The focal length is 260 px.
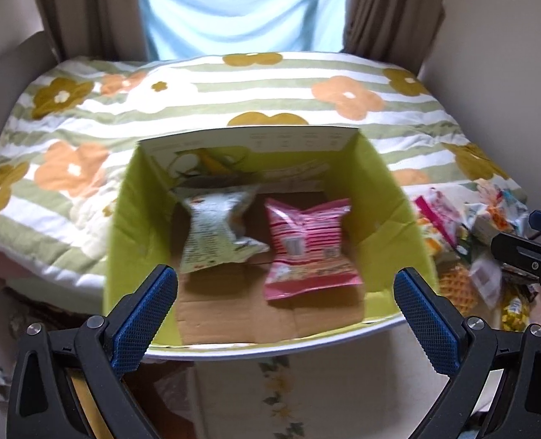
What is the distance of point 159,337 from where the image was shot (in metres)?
0.240

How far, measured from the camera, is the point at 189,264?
0.303m

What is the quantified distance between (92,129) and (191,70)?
0.474m

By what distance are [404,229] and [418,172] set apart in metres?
0.480

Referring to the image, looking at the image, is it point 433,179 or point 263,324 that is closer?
point 263,324

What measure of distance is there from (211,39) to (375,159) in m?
1.321

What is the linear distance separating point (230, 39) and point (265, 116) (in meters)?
0.781

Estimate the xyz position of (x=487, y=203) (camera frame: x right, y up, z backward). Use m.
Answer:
(0.473, 0.022, -0.418)

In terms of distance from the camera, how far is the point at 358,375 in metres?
0.272

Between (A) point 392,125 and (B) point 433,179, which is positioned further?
(A) point 392,125

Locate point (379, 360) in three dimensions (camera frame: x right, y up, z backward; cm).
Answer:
(13.8, -18.9, -28.1)

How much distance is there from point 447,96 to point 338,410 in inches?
55.29

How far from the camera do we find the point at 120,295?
206 millimetres

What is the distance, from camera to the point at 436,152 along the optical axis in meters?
0.703

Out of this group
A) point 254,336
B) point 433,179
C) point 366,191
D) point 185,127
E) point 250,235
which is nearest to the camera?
point 254,336

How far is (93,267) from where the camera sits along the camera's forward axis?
48.6cm

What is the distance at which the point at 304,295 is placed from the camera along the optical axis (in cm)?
32.0

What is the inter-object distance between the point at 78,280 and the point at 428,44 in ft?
5.820

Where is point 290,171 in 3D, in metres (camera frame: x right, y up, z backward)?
(0.029, 0.070, -0.374)

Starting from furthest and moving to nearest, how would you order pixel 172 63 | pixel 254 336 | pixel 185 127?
pixel 172 63 > pixel 185 127 > pixel 254 336

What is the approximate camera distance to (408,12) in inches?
34.26

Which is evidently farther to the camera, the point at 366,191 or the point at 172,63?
the point at 172,63

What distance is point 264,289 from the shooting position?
0.325 meters
